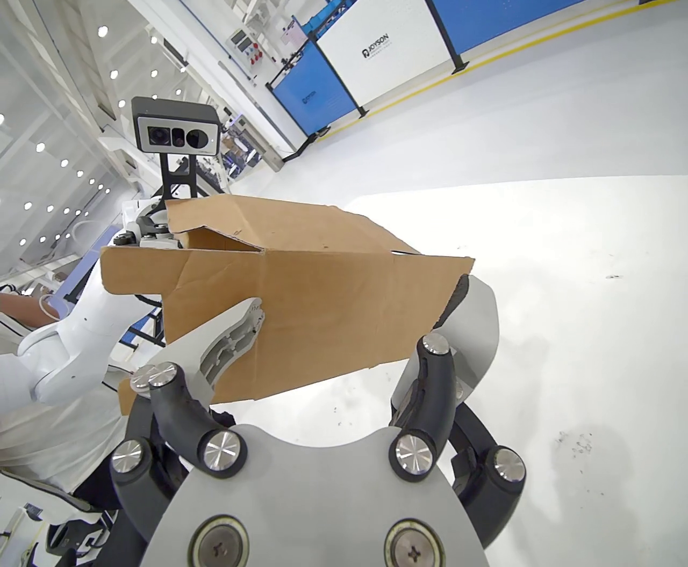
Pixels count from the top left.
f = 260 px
- The surface at (50, 232) to the surface at (191, 43), how far?
a: 4.11 m
b: 2.83 m
- a
- The surface at (191, 43) and the surface at (190, 547): which one is nearer to the camera?
a: the surface at (190, 547)
b: the surface at (191, 43)
- a
- Do you think the surface at (50, 232) or the surface at (552, 106) is closer to the camera?
a: the surface at (50, 232)
b: the surface at (552, 106)
- b
